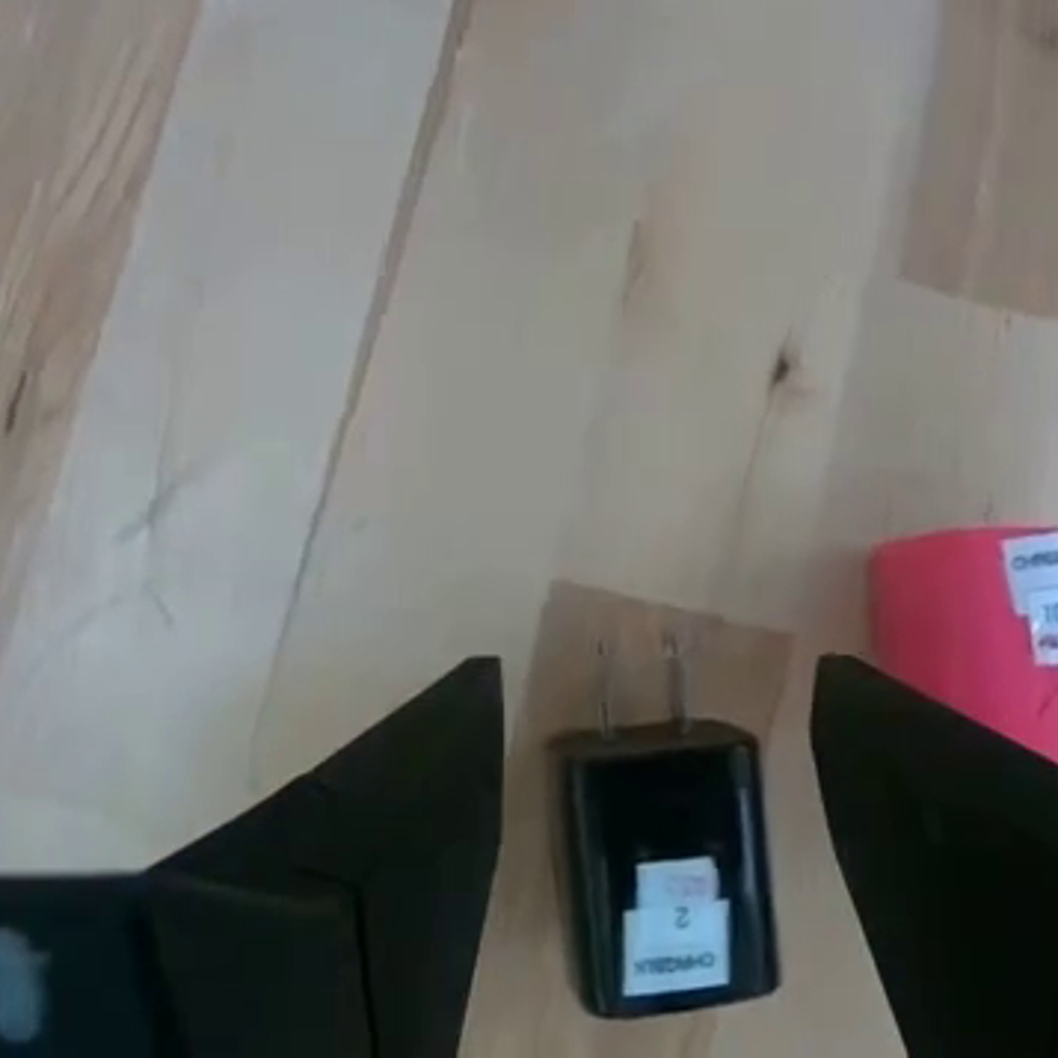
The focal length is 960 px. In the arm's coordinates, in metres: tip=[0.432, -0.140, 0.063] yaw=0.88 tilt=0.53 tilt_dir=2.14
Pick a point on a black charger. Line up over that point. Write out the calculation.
Black charger: pixel (662, 866)
Spot straight below the gripper: (575, 695)
Error right in the picture ≈ 0.008 m
Error up in the picture ≈ -0.025 m
Picture right, in the arm's axes = (cos(yaw), sin(yaw)) = (cos(0.88), sin(0.88)) = (0.637, 0.771)
Picture up, in the arm's axes = (-sin(yaw), cos(yaw)) = (-0.771, 0.637)
Move = error right × picture right + error up × picture up = 0.008 × (0.637, 0.771) + (-0.025) × (-0.771, 0.637) = (0.024, -0.010) m
New position = tip + move = (0.432, -0.140) + (0.024, -0.010) = (0.456, -0.150) m
Distance to move = √(0.024² + (-0.010)²) = 0.026 m
Lined up before the move (within 0.02 m)? 0.026 ≥ 0.02, so no
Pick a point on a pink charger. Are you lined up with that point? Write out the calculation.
Pink charger: pixel (1006, 635)
Spot straight below the gripper: (575, 695)
Error right in the picture ≈ 0.063 m
Error up in the picture ≈ 0.009 m
Picture right, in the arm's axes = (cos(yaw), sin(yaw)) = (cos(0.88), sin(0.88)) = (0.637, 0.771)
Picture up, in the arm's axes = (-sin(yaw), cos(yaw)) = (-0.771, 0.637)
Move = error right × picture right + error up × picture up = 0.063 × (0.637, 0.771) + 0.009 × (-0.771, 0.637) = (0.033, 0.054) m
New position = tip + move = (0.432, -0.140) + (0.033, 0.054) = (0.465, -0.086) m
Distance to move = √(0.033² + 0.054²) = 0.063 m
Lined up (within 0.02 m)? 0.063 ≥ 0.02, so no
